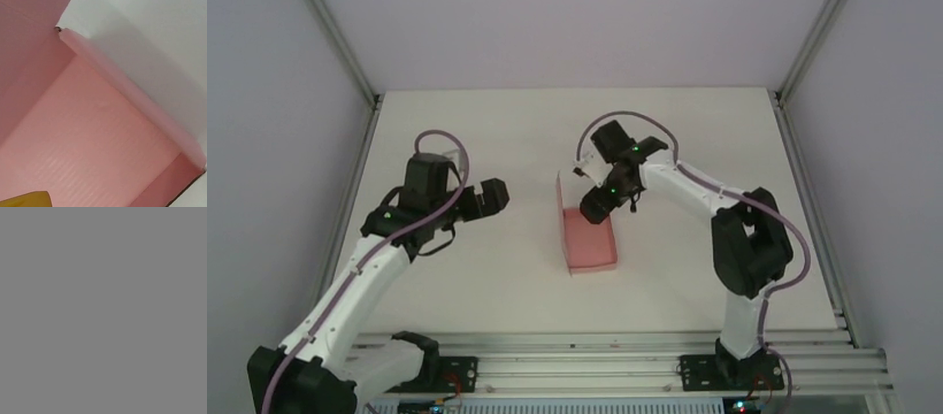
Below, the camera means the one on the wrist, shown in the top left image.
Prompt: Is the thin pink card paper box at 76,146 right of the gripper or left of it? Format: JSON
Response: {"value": "left"}

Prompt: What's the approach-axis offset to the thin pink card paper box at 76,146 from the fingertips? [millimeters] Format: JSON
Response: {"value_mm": 75}

